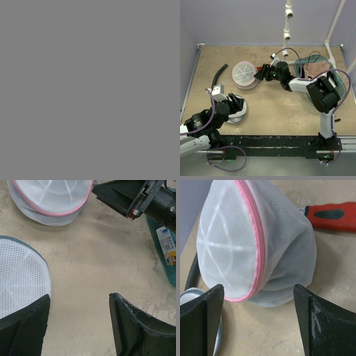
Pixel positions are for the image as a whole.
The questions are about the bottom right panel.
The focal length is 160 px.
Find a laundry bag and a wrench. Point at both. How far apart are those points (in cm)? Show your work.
Laundry bag: pixel (285, 253), depth ≈ 16.5 cm
Wrench: pixel (355, 216), depth ≈ 18.2 cm
Offset across the image ≈ 9.4 cm
Depth offset = 18.2 − 16.5 = 1.7 cm
Straight-line distance = √(offset across the image² + depth offset²) = √(9.4² + 1.7²) = 9.6 cm
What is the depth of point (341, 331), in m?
0.062
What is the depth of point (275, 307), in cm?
24.7
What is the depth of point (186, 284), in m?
0.417
